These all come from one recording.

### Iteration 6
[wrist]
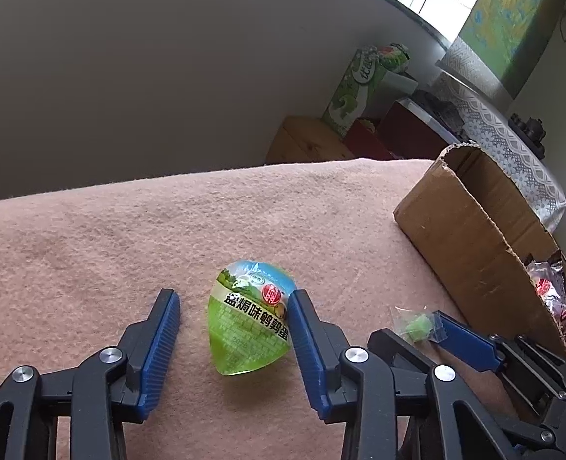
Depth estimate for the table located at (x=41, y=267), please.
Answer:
0.100 meters.
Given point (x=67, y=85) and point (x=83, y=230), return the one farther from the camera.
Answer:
Point (x=67, y=85).
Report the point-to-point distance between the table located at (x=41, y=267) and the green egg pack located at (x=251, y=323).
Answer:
0.093 meters.
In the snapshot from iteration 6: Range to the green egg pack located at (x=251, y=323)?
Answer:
0.108 meters.

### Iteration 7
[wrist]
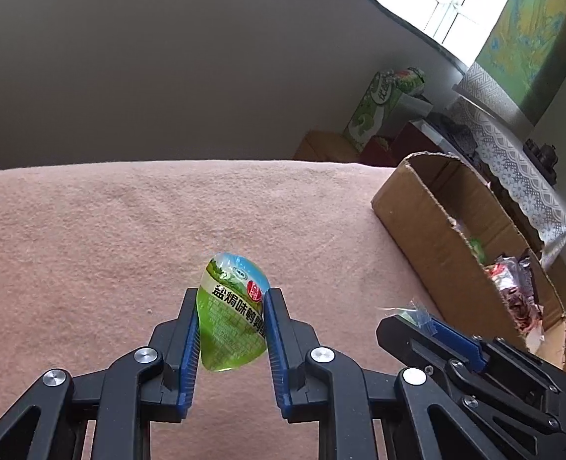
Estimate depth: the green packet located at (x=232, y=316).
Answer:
0.105 meters.
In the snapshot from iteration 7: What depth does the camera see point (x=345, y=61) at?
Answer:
0.723 meters.
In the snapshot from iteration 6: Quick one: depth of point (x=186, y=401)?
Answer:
0.098 meters.

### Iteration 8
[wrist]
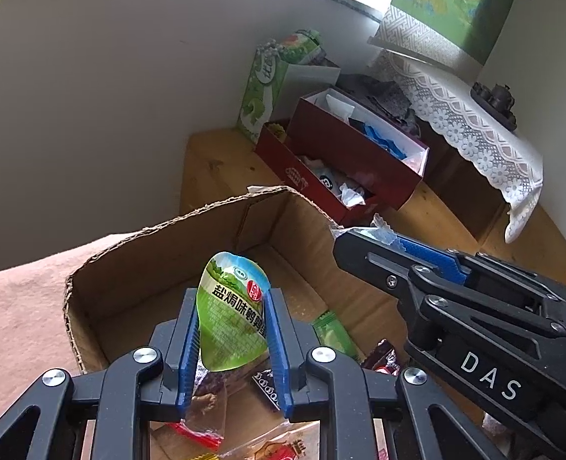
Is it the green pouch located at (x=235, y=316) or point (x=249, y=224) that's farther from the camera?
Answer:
Point (x=249, y=224).
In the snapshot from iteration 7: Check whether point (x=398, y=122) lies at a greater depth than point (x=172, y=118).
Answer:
Yes.
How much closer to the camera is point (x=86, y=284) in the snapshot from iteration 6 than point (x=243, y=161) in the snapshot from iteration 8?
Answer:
0.618 meters.
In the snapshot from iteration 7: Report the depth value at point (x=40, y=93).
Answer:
0.422 meters.
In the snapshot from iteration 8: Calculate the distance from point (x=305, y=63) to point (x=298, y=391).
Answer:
0.704 meters.
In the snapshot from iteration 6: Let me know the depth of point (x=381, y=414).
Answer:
0.060 meters.
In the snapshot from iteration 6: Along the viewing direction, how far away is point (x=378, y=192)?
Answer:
0.240 meters.
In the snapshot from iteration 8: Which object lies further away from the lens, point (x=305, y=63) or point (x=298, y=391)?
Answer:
Point (x=305, y=63).
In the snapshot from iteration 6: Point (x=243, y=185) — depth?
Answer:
0.180 meters.
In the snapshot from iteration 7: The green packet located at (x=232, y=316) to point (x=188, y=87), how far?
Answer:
0.627 meters.
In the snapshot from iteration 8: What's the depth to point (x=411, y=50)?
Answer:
0.941 meters.
